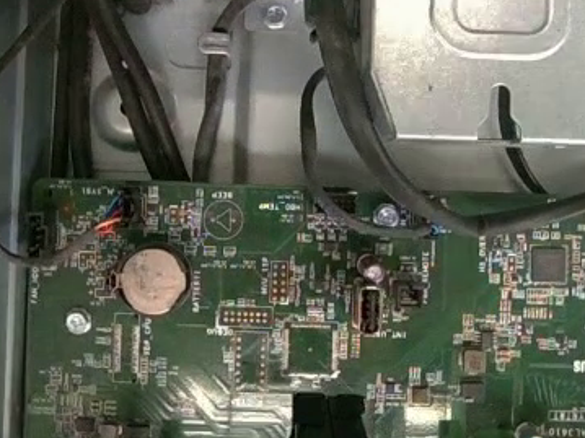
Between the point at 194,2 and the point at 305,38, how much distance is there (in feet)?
0.131

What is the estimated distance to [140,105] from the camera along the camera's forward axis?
20.9 centimetres

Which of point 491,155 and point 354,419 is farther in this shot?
point 491,155

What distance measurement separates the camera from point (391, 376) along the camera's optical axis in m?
0.205

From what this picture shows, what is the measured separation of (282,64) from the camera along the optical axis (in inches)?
8.43

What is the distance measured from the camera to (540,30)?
4.70 inches

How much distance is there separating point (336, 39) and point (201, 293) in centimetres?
10.1

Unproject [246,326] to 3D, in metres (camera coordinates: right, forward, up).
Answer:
(-0.014, 0.204, -0.033)

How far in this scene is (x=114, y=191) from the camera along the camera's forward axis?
201 millimetres

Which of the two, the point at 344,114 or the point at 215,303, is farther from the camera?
the point at 215,303

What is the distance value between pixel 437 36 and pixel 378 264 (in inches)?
3.42

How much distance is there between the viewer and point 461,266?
8.03 inches

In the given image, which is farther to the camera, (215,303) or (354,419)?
(215,303)

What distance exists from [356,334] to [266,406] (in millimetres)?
36

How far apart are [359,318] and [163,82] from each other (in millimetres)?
101

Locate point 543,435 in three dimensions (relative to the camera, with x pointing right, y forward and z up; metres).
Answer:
(0.078, 0.207, -0.068)

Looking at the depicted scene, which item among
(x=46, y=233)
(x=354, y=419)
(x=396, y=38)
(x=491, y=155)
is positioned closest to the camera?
(x=396, y=38)

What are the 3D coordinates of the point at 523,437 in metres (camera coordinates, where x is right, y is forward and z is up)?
(0.072, 0.205, -0.067)

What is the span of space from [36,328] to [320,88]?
0.118 meters

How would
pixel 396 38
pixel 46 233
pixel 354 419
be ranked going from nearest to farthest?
pixel 396 38
pixel 354 419
pixel 46 233

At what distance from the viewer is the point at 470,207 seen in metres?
0.202

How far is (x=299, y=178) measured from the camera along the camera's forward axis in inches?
8.47

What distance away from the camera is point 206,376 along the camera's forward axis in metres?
0.204
